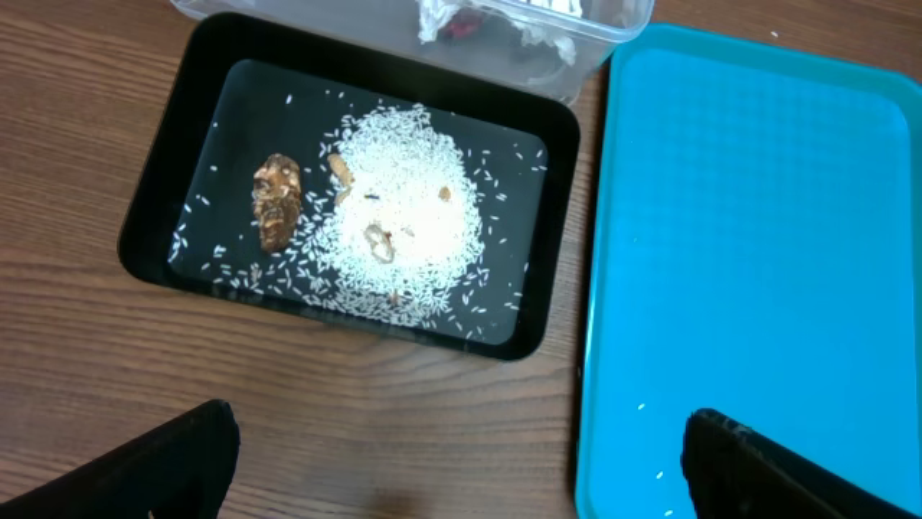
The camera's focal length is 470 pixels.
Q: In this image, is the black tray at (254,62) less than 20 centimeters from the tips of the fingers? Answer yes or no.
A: no
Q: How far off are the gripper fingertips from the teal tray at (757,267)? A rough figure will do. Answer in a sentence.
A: The straight-line distance between the gripper tips and the teal tray at (757,267) is 37 centimeters.
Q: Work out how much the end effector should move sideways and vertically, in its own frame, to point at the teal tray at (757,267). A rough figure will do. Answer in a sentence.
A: In the gripper frame, pointing the fingers straight at the teal tray at (757,267) calls for a shift of 24 centimeters to the right and 10 centimeters down.
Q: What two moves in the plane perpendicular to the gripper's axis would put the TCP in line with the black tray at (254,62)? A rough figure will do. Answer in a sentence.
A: To line the gripper up with the black tray at (254,62) in its own frame, it should move 15 centimeters to the left and 5 centimeters up.
